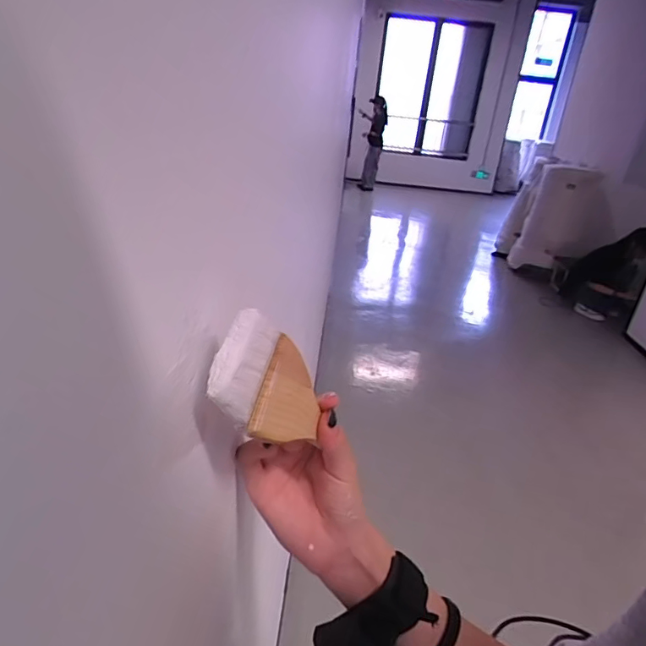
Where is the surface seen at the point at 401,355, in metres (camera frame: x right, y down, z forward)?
(0.470, 0.196, 2.826)

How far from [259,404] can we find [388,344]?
270.3cm

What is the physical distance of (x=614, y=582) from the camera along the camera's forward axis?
1619mm

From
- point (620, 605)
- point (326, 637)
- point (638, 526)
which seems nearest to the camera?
point (326, 637)

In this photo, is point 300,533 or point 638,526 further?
point 638,526

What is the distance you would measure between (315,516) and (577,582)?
1749 millimetres

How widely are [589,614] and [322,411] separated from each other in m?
1.76

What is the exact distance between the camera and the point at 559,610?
1.55 meters

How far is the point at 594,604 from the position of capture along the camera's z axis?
1.56 meters

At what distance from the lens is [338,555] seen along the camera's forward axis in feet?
1.05

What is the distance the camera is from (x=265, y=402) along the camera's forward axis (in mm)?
215

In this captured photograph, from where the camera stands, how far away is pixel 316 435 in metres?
0.29

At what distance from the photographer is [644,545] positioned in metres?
1.72

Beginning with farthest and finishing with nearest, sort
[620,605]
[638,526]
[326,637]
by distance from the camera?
[638,526], [620,605], [326,637]

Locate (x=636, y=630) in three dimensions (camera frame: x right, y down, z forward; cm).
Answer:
(18.2, 17.8, 27.3)

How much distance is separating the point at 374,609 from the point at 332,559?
0.05 meters

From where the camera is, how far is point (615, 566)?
1665 millimetres

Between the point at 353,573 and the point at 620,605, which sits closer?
the point at 353,573

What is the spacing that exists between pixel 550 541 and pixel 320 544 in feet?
5.96

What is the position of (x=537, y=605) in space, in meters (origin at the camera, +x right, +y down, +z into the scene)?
(0.716, 0.945, 1.571)

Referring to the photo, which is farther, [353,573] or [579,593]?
[579,593]

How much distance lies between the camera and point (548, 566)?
5.514 ft

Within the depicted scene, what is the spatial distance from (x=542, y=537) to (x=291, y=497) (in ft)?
5.97
